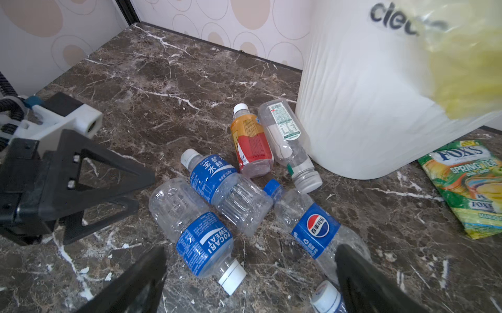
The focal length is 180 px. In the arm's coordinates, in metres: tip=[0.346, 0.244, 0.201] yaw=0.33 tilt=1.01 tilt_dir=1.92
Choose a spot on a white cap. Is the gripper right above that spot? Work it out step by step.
White cap: pixel (234, 275)
Where the gripper would land: (252, 262)
Error right in the picture ≈ -0.021 m
Error up in the picture ≈ -0.013 m
Picture right, in the arm's axes = (cos(yaw), sin(yaw)) = (cos(0.33), sin(0.33)) = (0.946, 0.324)
Picture up, in the arm's axes = (-sin(yaw), cos(yaw)) = (-0.324, 0.946)
Move = error right × picture right + error up × picture up = -0.021 × (0.946, 0.324) + (-0.013) × (-0.324, 0.946) = (-0.016, -0.019) m
Goal = tip + move = (0.346, 0.244) + (-0.016, -0.019) = (0.330, 0.225) m
Distance to move = √((-0.016)² + (-0.019)²) = 0.025 m
Lined up (within 0.02 m)? 0.025 ≥ 0.02, so no
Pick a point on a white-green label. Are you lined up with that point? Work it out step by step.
White-green label: pixel (290, 131)
Where the gripper would land: (252, 262)
Error right in the picture ≈ 0.065 m
Error up in the picture ≈ 0.175 m
Picture right, in the arm's axes = (cos(yaw), sin(yaw)) = (cos(0.33), sin(0.33)) = (0.946, 0.324)
Picture up, in the arm's axes = (-sin(yaw), cos(yaw)) = (-0.324, 0.946)
Move = error right × picture right + error up × picture up = 0.065 × (0.946, 0.324) + 0.175 × (-0.324, 0.946) = (0.005, 0.187) m
Goal = tip + move = (0.346, 0.244) + (0.005, 0.187) = (0.351, 0.431) m
Distance to move = √(0.005² + 0.187²) = 0.187 m
Lined up (within 0.02 m)? 0.187 ≥ 0.02, so no
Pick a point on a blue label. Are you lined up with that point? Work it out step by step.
Blue label: pixel (206, 235)
Where the gripper would land: (252, 262)
Error right in the picture ≈ -0.056 m
Error up in the picture ≈ 0.027 m
Picture right, in the arm's axes = (cos(yaw), sin(yaw)) = (cos(0.33), sin(0.33)) = (0.946, 0.324)
Picture up, in the arm's axes = (-sin(yaw), cos(yaw)) = (-0.324, 0.946)
Move = error right × picture right + error up × picture up = -0.056 × (0.946, 0.324) + 0.027 × (-0.324, 0.946) = (-0.062, 0.007) m
Goal = tip + move = (0.346, 0.244) + (-0.062, 0.007) = (0.284, 0.251) m
Distance to move = √((-0.062)² + 0.007²) = 0.062 m
Lined up (within 0.02 m)? 0.062 ≥ 0.02, so no
